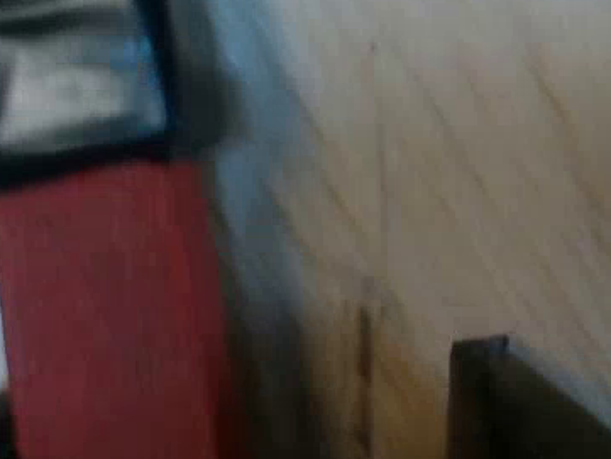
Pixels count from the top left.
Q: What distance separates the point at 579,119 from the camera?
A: 11.2 cm
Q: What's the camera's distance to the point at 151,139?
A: 8.7 cm
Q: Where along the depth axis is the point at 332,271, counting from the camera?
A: 11.1 cm
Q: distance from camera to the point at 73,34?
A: 8.7 cm
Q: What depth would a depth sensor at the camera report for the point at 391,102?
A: 11.0 cm
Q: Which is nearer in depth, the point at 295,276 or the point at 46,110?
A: The point at 46,110
